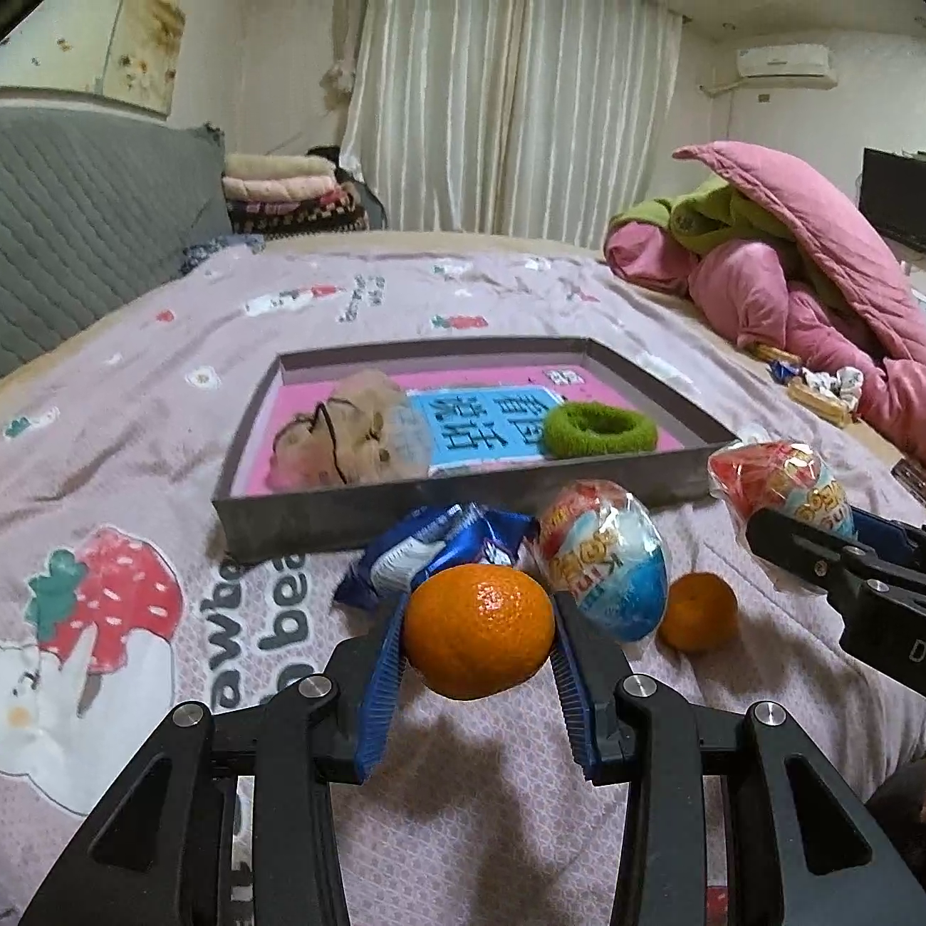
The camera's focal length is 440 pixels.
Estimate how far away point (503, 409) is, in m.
0.33
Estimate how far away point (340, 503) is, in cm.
18.8
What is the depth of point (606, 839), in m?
0.11
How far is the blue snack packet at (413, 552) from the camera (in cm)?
17.4
